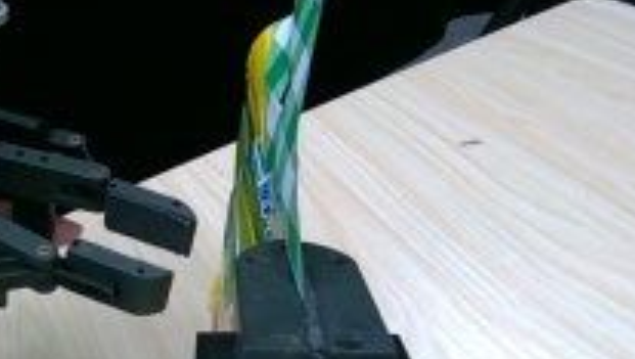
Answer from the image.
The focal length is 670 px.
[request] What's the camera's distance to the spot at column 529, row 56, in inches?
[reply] 21.5in
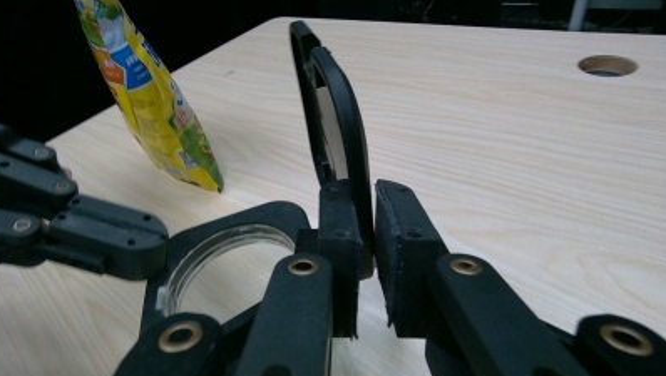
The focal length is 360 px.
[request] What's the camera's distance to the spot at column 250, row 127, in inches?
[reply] 15.6in
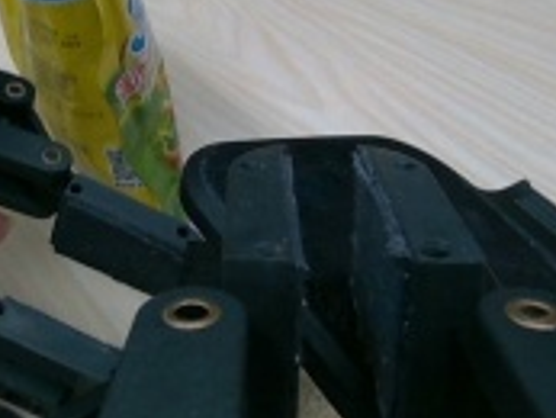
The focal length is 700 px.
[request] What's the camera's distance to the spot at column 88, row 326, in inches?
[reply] 9.6in
